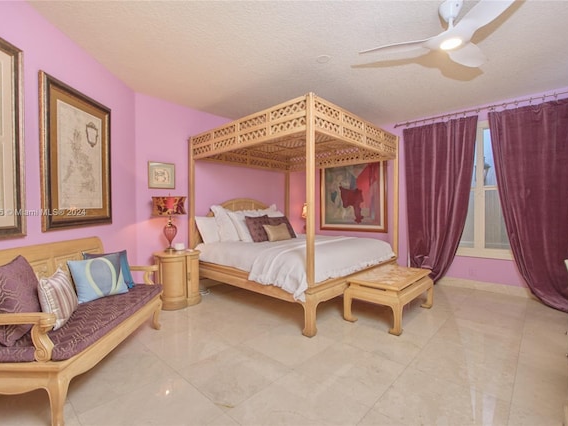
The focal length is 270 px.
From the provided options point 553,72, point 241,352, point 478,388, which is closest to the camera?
point 478,388

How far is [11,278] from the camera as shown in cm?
155

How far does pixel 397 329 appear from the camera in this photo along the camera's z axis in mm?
2527

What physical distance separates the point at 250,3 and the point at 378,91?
6.50ft

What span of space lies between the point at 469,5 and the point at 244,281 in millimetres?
3091

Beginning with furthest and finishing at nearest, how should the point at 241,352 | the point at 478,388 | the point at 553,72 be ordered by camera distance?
the point at 553,72
the point at 241,352
the point at 478,388

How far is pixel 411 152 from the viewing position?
14.1 feet

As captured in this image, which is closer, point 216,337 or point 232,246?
point 216,337

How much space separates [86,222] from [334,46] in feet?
9.01

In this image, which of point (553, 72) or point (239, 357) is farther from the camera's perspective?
point (553, 72)

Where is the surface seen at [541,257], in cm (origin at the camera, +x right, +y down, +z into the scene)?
(311, 54, 340)

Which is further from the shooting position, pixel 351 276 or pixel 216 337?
pixel 351 276

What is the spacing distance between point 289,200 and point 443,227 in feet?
8.97

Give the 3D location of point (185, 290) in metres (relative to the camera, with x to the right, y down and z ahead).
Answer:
(-1.18, 0.92, 3.25)

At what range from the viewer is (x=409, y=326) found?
8.95ft

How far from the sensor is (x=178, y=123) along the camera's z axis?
3.79m

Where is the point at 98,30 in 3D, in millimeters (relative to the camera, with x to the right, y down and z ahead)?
(-1483, -1457, 2159)

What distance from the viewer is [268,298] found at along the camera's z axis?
360 cm

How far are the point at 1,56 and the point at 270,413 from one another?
2.76 metres

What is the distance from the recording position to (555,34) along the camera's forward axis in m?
2.25

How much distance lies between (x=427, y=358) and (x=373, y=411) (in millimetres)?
823

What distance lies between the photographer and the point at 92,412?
1544 millimetres

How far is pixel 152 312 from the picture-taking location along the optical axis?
2446 millimetres
